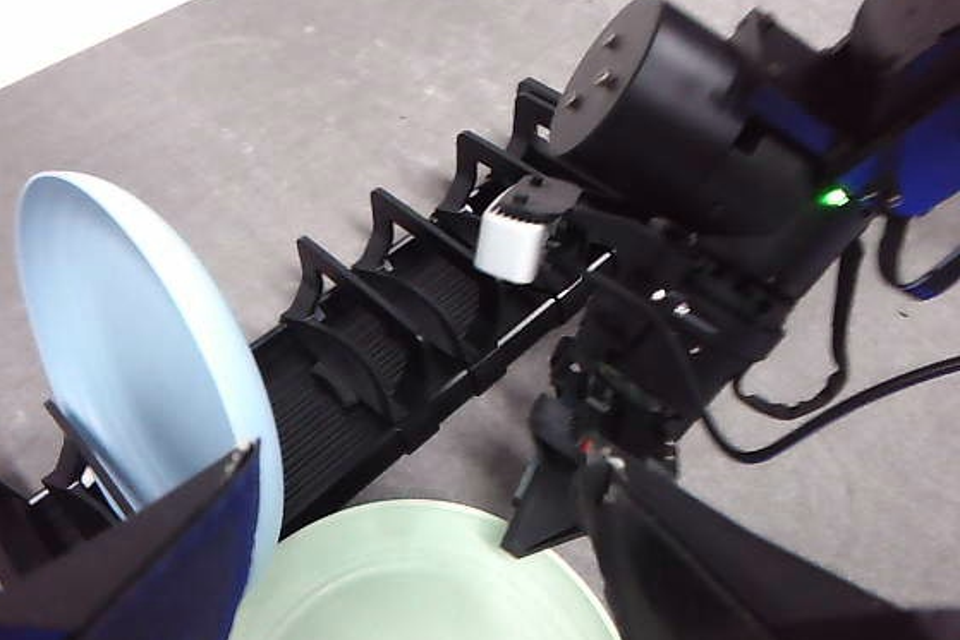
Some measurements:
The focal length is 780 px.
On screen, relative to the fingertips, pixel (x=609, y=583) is lower.
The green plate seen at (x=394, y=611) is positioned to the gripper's left.
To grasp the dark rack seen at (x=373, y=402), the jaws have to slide left.
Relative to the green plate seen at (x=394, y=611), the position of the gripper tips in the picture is higher.
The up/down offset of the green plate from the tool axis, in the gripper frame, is 201 mm down.
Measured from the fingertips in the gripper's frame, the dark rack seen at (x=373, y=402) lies 28 mm left, 130 mm down and 275 mm forward.
